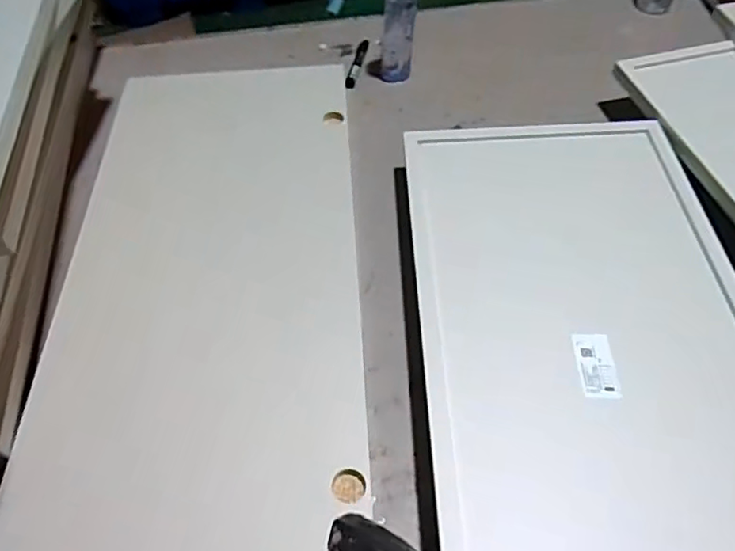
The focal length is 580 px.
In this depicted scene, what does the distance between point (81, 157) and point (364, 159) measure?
1.464 feet

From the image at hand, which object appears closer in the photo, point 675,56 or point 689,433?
point 689,433

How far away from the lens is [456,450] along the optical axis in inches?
30.71

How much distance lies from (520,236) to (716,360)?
27.4 centimetres

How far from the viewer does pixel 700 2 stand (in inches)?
40.59

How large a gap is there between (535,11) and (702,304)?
0.592m

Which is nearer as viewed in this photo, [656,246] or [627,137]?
[656,246]

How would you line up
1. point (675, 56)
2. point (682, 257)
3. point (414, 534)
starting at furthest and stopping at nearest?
point (675, 56) > point (682, 257) > point (414, 534)

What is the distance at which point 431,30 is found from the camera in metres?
1.004

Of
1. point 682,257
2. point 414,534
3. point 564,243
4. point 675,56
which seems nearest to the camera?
point 414,534

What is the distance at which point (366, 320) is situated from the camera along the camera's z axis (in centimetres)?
72.4

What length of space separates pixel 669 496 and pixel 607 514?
0.253 feet

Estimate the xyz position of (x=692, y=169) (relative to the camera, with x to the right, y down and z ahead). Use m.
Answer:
(0.415, -0.135, 0.736)

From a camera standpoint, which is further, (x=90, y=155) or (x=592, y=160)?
(x=90, y=155)

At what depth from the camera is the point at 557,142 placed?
803 millimetres

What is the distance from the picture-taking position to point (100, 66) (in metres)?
1.037

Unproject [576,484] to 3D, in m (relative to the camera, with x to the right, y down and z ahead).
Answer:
(0.258, 0.258, 0.713)

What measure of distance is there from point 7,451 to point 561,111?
0.893 meters

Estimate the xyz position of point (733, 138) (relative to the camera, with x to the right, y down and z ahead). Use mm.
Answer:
(498, -186, 784)

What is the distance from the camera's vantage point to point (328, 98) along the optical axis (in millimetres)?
901

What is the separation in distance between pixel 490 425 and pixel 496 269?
0.211 metres

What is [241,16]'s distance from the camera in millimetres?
2311

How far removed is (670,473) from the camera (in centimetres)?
64.4
